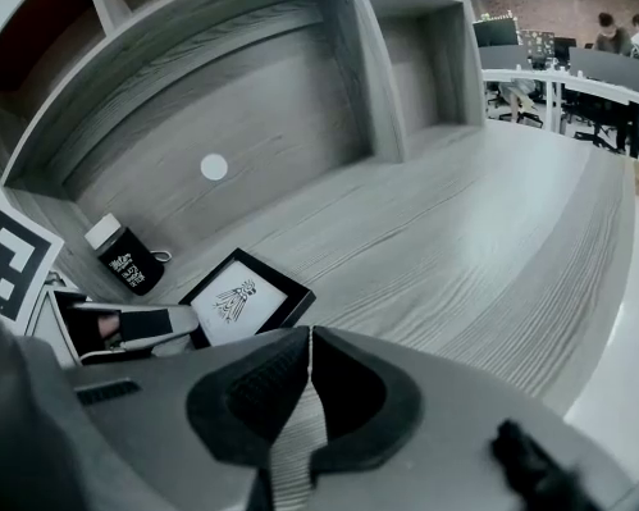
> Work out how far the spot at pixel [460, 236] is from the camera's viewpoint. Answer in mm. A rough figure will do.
about 160 millimetres
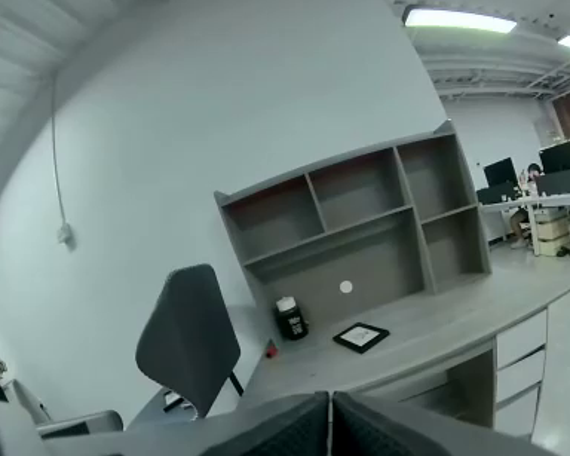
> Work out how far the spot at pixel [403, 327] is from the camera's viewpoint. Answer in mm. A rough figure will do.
about 545 millimetres
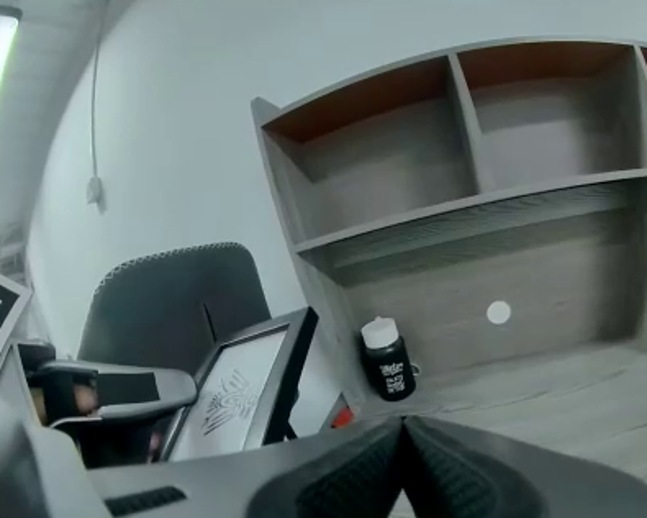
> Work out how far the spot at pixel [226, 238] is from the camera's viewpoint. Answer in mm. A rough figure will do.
about 645 millimetres
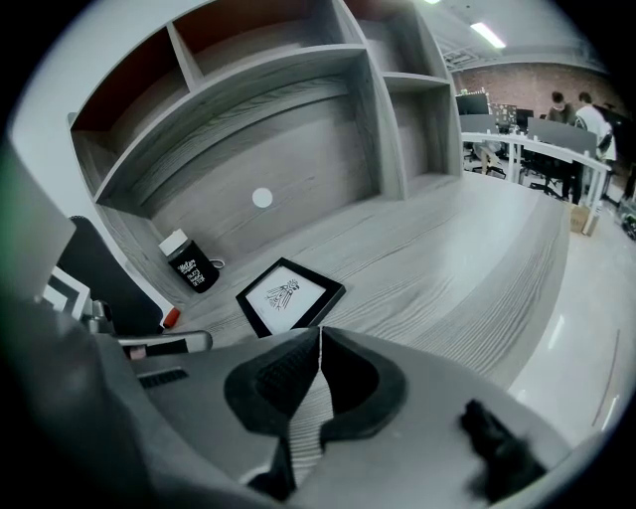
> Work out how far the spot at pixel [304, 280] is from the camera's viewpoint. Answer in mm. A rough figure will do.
about 214 millimetres
